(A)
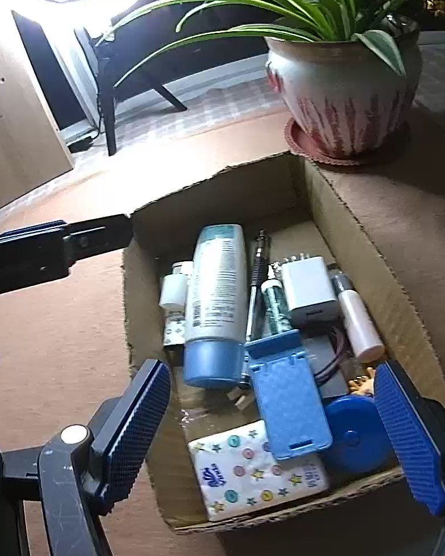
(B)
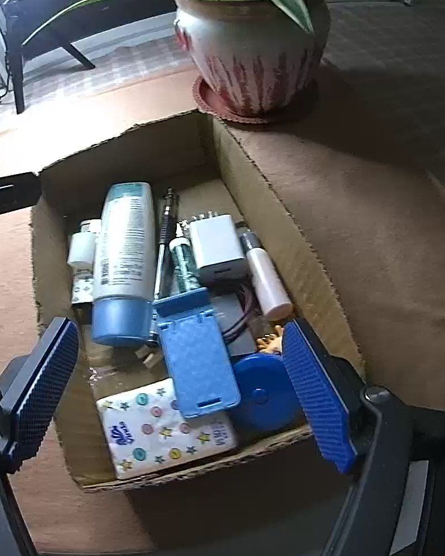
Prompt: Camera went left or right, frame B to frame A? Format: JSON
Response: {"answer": "left"}

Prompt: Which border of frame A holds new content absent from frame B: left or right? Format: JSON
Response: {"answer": "left"}

